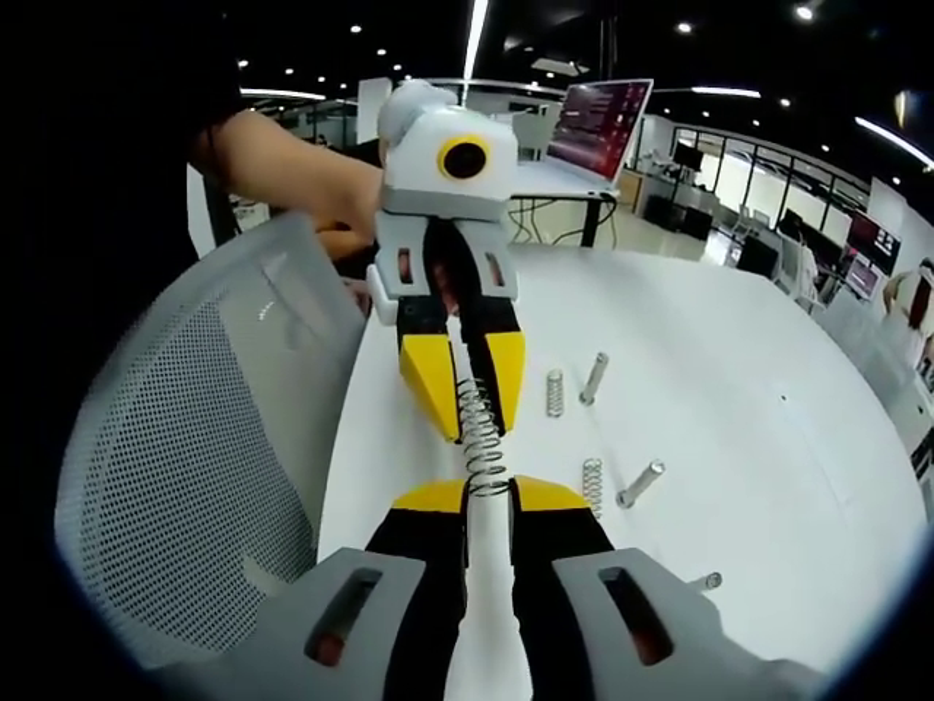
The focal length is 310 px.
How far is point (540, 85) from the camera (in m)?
4.115
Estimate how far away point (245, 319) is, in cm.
21.3
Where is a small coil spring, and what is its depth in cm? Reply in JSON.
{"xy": [482, 441], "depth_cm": 12.6}
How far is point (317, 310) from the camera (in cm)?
30.9
